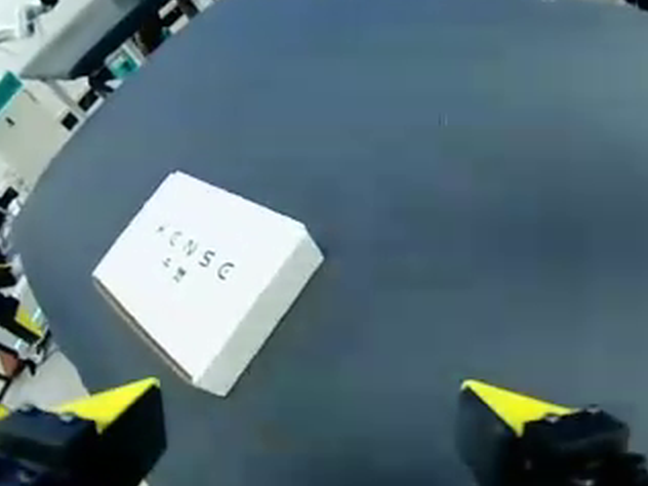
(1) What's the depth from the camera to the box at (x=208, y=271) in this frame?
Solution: about 0.354 meters
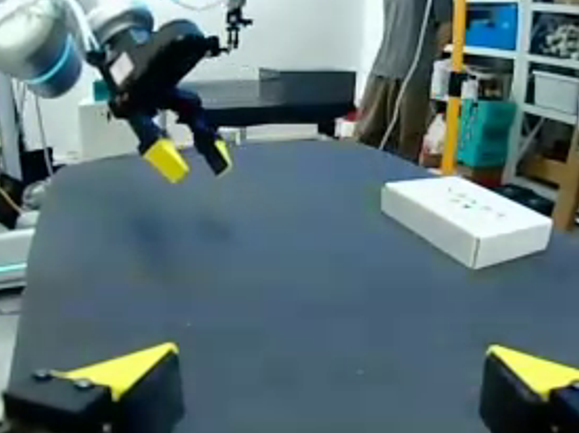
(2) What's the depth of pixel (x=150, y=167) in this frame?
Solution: about 0.857 meters
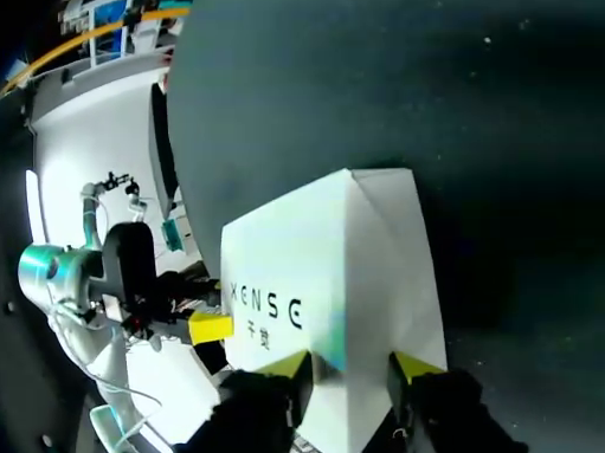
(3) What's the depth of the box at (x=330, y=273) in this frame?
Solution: about 0.094 meters
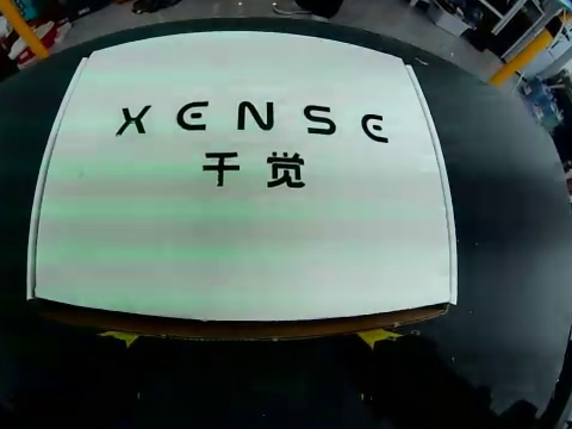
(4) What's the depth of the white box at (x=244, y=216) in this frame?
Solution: about 0.075 meters
